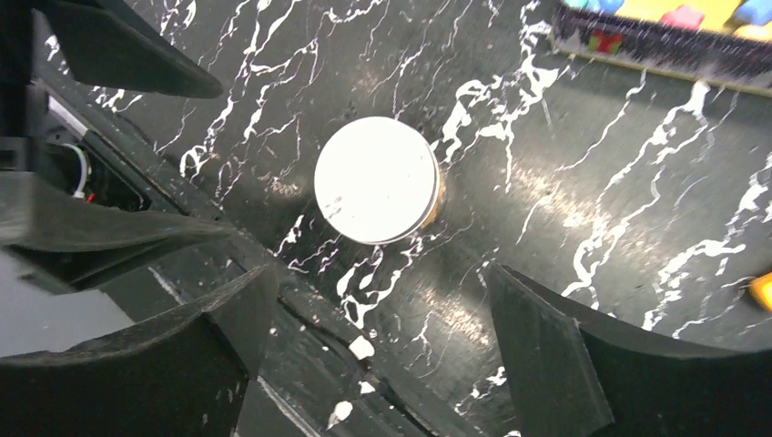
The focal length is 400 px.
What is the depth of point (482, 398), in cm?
29.2
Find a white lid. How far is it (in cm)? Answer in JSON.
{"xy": [376, 177], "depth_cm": 25.7}
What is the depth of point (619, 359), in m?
0.07
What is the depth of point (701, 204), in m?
0.26
